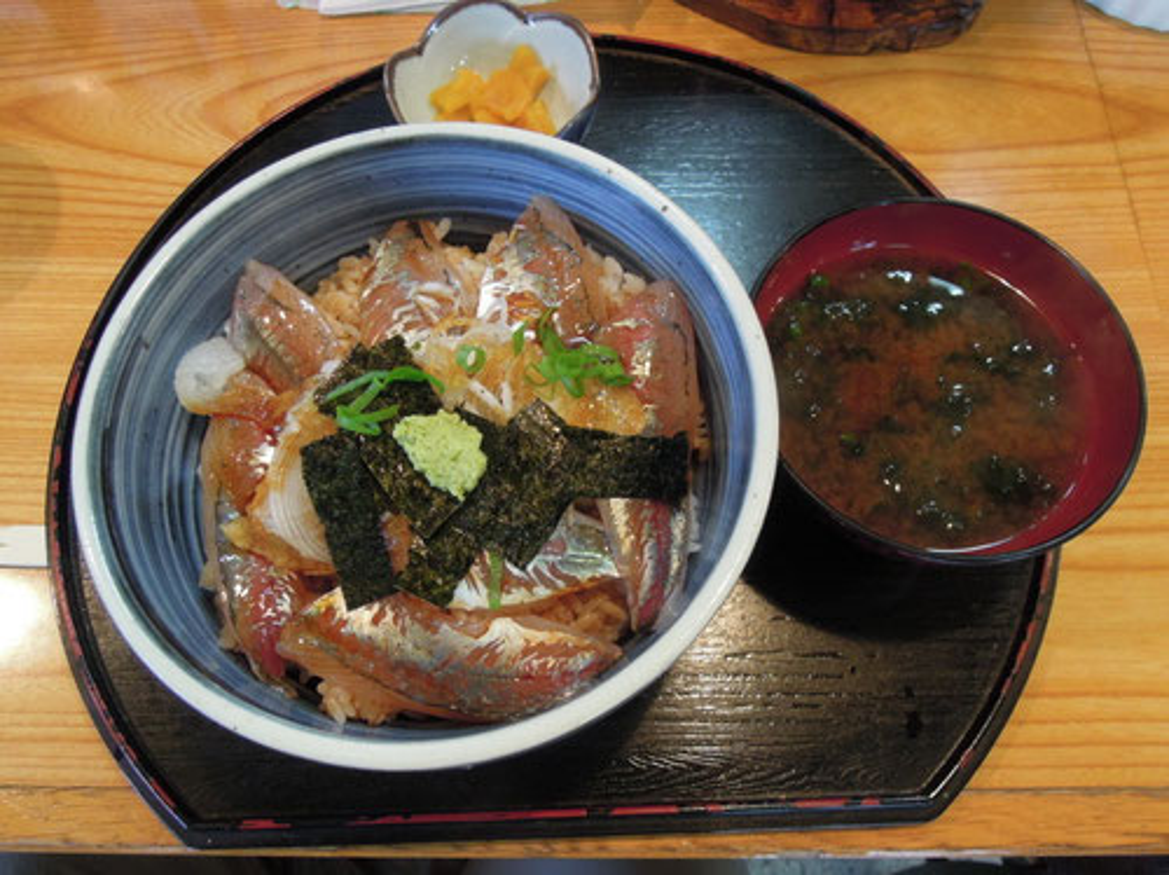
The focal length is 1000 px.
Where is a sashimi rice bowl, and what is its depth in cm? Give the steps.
Location: (424, 448)
Endpoints: (87, 560), (761, 335)
Size in the image = √((761 − 87)² + (560 − 335)²) = 711 px
Actual size ≈ 18.8 cm
Depth = focal length × actual size ÷ size in the image = 1000 × 18.8 ÷ 711 = 26.4 cm
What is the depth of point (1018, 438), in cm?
30.7
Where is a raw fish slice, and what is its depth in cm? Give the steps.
Location: (672, 412)
Endpoints: (648, 625), (660, 284)
Size in the image = √((660 − 648)² + (625 − 284)²) = 341 px
Actual size ≈ 9.3 cm
Depth = focal length × actual size ÷ size in the image = 1000 × 9.3 ÷ 341 = 27.3 cm
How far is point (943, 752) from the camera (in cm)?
27.8
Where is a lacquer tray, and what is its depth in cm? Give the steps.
Location: (758, 677)
Endpoints: (162, 817), (934, 193)
Size in the image = √((934 − 162)² + (817 − 193)²) = 993 px
Actual size ≈ 28.6 cm
Depth = focal length × actual size ÷ size in the image = 1000 × 28.6 ÷ 993 = 28.8 cm
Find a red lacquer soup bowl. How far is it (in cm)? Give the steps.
Location: (948, 382)
Endpoints: (779, 256), (1111, 499)
Size in the image = √((1111 − 779)² + (499 − 256)²) = 411 px
Actual size ≈ 12.8 cm
Depth = focal length × actual size ÷ size in the image = 1000 × 12.8 ÷ 411 = 31.1 cm
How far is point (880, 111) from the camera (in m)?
0.387
